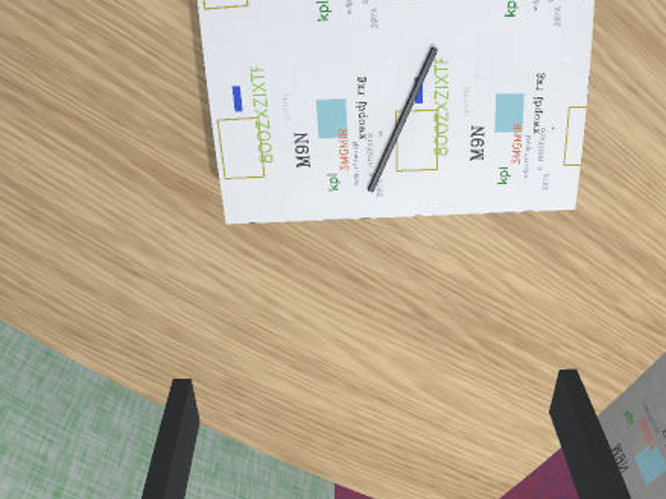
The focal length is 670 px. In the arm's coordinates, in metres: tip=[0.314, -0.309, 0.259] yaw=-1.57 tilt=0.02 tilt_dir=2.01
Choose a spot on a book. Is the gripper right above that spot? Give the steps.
Book: pixel (358, 69)
Where the gripper would land: (357, 70)
Error right in the picture ≈ 0.001 m
Error up in the picture ≈ 0.001 m
Picture right, in the arm's axes = (cos(yaw), sin(yaw)) = (cos(-1.57), sin(-1.57)) = (0.001, -1.000)
Picture up, in the arm's axes = (-sin(yaw), cos(yaw)) = (1.000, 0.001)
Move = error right · picture right + error up · picture up = 0.001 · (0.001, -1.000) + 0.001 · (1.000, 0.001) = (0.001, -0.001) m
New position = tip + move = (0.314, -0.309) + (0.001, -0.001) = (0.315, -0.310) m
Distance to move = √(0.001² + (-0.001)²) = 0.001 m
Lined up (within 0.02 m)? 0.001 < 0.02, so yes
